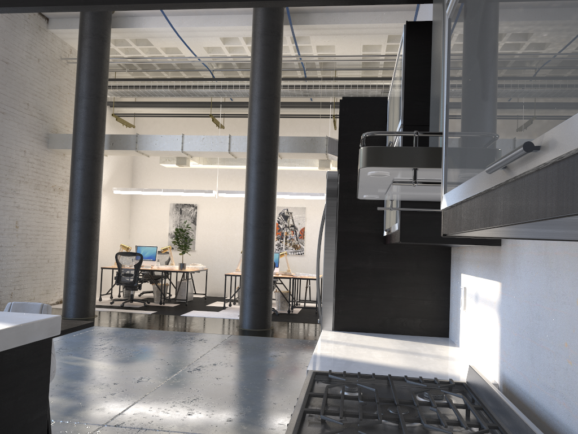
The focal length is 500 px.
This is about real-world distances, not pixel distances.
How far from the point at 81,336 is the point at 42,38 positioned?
5.75 meters

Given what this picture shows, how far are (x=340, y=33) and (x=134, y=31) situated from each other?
382 centimetres

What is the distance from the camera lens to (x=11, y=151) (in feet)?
27.9

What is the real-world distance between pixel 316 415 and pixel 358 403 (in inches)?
7.6

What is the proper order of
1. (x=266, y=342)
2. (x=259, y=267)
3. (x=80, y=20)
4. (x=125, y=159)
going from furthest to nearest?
1. (x=125, y=159)
2. (x=80, y=20)
3. (x=259, y=267)
4. (x=266, y=342)

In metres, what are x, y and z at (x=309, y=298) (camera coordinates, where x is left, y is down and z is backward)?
(-0.50, 1.82, -12.36)

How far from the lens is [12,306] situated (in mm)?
2985

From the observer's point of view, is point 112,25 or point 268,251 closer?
point 268,251

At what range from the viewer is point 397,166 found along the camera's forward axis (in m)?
1.11

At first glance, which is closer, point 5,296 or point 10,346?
point 10,346

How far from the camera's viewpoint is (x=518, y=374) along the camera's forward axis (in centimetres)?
155

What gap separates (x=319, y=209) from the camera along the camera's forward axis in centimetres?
1244

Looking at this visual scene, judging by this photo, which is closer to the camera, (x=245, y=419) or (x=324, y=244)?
(x=324, y=244)

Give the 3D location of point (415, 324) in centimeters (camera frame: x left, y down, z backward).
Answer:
(-68, 53, -269)

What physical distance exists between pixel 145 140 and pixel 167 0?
25.6ft

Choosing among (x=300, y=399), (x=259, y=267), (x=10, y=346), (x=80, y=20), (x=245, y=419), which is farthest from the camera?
(x=80, y=20)

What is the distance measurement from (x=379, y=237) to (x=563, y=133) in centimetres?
238

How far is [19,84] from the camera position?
8.64 m

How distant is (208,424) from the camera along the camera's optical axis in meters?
3.72

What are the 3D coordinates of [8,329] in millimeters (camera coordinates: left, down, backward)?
(1159, 433, -2066)

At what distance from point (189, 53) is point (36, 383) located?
9048mm

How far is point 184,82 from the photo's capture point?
36.5 feet

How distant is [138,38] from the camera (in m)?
9.63
